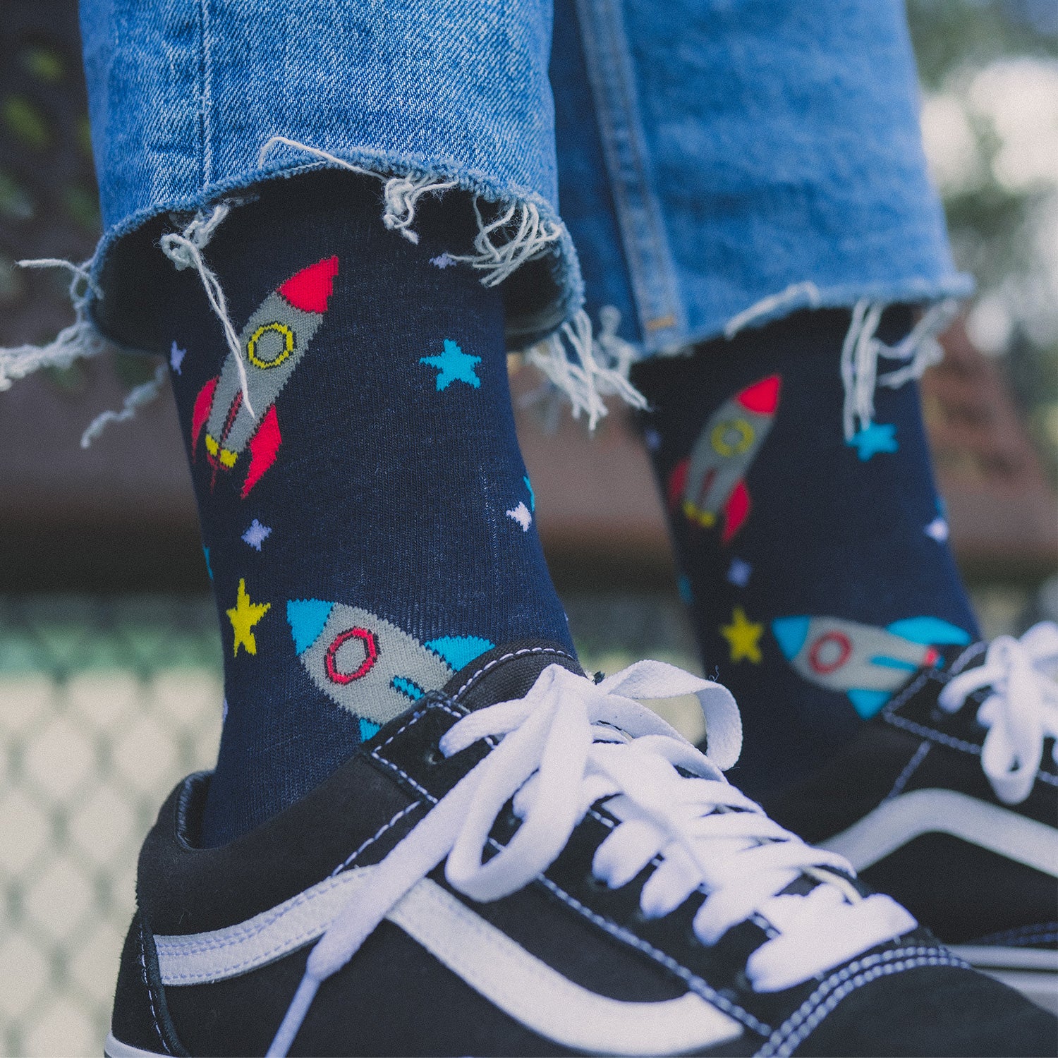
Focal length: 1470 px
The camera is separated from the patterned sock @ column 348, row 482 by 43.6cm.
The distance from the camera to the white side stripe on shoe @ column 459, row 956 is 39.2cm.
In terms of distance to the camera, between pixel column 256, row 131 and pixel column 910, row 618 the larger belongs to pixel column 910, row 618.
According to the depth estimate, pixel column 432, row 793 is 40.7cm from the camera.
